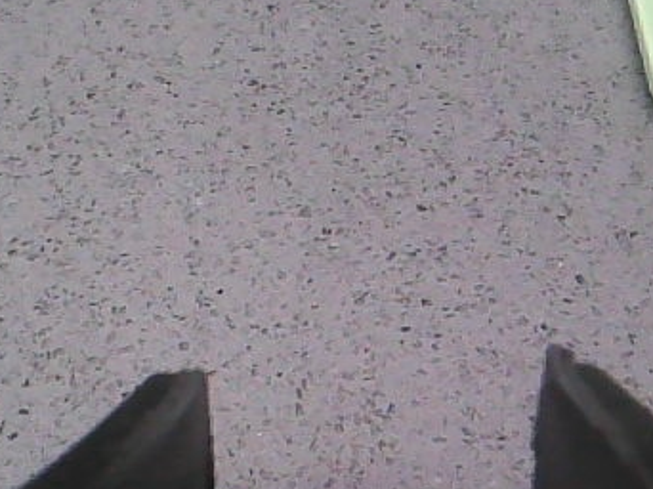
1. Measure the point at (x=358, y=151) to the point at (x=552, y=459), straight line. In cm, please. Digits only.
20.1
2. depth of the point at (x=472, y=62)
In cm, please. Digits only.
32.7
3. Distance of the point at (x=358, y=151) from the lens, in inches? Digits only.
12.0
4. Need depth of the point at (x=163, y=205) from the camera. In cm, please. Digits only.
29.0
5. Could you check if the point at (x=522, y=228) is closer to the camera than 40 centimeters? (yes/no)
Yes.
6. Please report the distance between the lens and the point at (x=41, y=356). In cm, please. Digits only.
26.3
